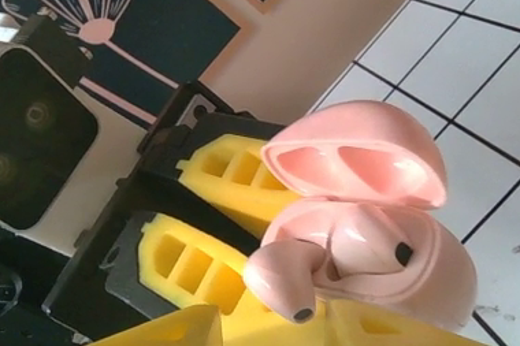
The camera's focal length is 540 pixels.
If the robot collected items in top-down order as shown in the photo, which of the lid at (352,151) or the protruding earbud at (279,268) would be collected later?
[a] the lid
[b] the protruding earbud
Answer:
b
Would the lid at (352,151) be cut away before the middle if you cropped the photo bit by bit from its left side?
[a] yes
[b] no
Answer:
b
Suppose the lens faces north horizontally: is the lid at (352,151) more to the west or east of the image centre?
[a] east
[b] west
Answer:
a
